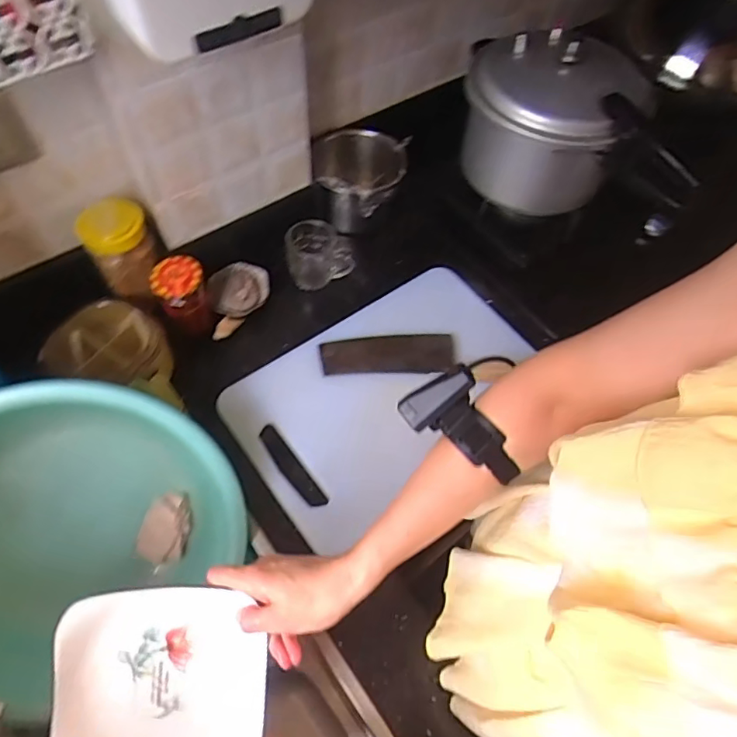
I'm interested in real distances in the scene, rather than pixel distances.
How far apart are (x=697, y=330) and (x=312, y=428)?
0.52 metres

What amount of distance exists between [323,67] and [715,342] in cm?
85.1

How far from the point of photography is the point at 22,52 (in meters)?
0.48

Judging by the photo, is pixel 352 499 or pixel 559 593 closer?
pixel 559 593

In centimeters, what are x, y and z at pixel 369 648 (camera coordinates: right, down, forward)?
(0.1, 32.1, 61.9)

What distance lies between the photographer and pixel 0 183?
2.107 feet

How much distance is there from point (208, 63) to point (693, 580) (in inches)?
25.93

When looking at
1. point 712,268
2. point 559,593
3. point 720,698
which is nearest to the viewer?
point 720,698

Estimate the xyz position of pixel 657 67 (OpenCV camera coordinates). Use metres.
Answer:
(0.514, -0.536, 0.960)

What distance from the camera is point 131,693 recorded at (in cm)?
48.0

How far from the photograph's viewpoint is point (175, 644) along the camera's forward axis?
1.609 ft

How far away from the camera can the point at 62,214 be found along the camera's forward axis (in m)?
0.71

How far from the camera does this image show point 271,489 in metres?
0.71

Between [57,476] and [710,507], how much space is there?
71.9cm

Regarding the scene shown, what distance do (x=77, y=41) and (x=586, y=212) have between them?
30.40 inches

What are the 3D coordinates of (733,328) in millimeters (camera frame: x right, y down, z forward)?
(206, -23, 305)

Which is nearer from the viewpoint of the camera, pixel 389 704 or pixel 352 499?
pixel 389 704

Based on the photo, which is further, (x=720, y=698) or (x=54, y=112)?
(x=54, y=112)

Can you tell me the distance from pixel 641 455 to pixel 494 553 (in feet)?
0.91

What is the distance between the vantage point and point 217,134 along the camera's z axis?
2.316 feet

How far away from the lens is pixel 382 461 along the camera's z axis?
727 mm

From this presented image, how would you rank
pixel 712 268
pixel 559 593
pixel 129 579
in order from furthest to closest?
pixel 129 579 > pixel 559 593 > pixel 712 268

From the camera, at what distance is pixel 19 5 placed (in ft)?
1.47
